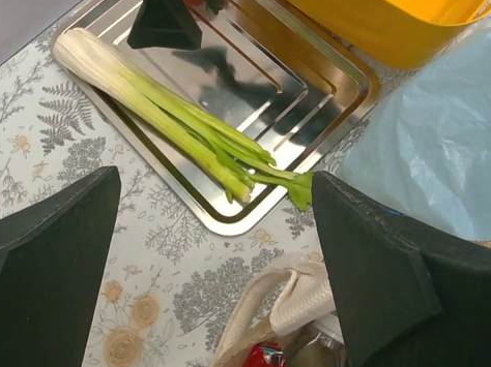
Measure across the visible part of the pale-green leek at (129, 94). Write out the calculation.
Real size ≈ 28.2 cm
Edge pixels: (55, 46), (262, 182)
Size in the image = √((262 − 55)² + (182 − 46)²) = 248 px
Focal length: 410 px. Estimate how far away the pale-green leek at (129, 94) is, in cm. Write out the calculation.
Depth = focal length × real size ÷ size in the image = 410 × 28.2 ÷ 248 = 46.6 cm
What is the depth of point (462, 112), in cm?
23.4
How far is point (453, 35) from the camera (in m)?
0.381
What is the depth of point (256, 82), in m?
0.484
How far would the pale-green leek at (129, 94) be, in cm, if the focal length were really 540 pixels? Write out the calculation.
Depth = focal length × real size ÷ size in the image = 540 × 28.2 ÷ 248 = 61.4 cm
